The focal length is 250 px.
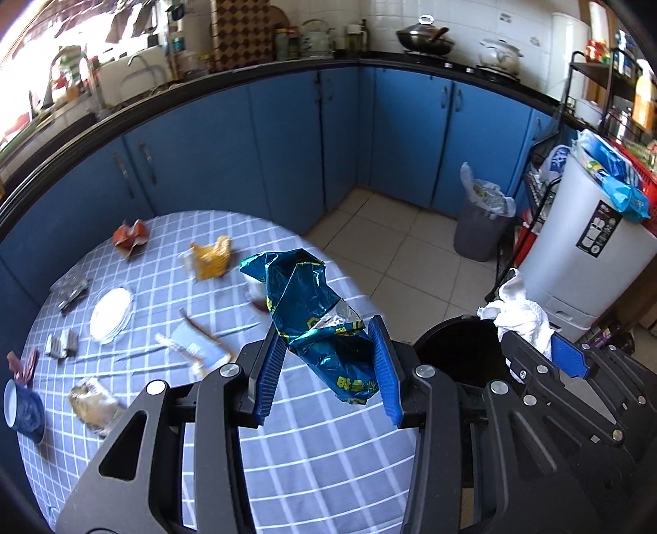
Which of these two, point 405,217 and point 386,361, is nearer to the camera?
point 386,361

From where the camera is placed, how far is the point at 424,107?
3.071 feet

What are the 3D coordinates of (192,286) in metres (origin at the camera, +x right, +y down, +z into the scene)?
(-0.150, 0.024, 0.253)

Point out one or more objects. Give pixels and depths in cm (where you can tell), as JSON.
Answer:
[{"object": "brown wrapper", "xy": [95, 404]}, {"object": "bin", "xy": [456, 349], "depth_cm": 33.0}, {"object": "towel", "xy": [519, 314], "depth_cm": 12.3}, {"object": "crumpled blue foil snack bag", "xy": [311, 311], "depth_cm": 10.1}, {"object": "checked table", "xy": [328, 452], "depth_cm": 14.8}, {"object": "glass plate", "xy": [110, 314]}]

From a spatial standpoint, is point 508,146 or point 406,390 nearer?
point 406,390

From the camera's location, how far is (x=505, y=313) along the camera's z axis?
130 mm

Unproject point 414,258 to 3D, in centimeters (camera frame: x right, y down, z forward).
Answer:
(38.8, -2.6, 109.5)

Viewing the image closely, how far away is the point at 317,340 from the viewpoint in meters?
0.10

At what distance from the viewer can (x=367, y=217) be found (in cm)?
129.6

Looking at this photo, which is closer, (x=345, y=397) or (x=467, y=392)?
(x=467, y=392)

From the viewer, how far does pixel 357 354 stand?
0.10m

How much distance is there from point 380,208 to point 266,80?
36.27 inches

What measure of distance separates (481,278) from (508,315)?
105.4 cm

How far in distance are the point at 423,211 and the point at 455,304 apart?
612 mm

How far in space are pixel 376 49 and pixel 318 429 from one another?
186.9 cm

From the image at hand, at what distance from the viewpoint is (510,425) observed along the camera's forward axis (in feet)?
0.15

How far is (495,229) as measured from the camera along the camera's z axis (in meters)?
0.91

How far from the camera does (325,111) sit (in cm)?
89.2
